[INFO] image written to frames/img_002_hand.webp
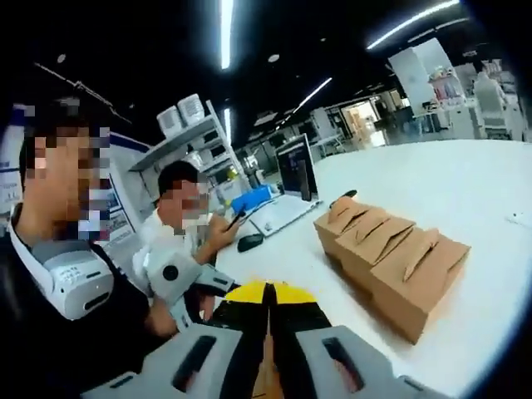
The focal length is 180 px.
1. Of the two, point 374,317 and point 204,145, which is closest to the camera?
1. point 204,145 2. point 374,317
2.
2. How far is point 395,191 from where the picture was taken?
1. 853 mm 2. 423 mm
2.
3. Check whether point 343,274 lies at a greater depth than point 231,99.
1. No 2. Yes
1.
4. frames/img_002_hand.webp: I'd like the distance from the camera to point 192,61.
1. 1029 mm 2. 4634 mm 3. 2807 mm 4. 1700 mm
4.
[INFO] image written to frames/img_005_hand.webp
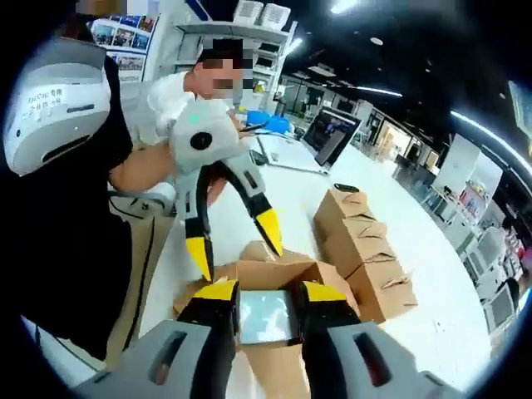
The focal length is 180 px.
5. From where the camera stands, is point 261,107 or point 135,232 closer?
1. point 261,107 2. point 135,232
2.
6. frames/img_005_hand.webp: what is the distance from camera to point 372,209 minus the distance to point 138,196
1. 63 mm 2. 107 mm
2.
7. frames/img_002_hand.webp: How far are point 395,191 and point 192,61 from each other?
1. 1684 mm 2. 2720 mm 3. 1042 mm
2.
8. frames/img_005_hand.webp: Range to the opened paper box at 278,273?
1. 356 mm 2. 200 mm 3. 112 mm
2.
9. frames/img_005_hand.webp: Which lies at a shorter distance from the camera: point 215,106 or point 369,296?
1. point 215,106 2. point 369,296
1.
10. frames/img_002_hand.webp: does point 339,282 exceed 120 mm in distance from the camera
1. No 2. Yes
2.
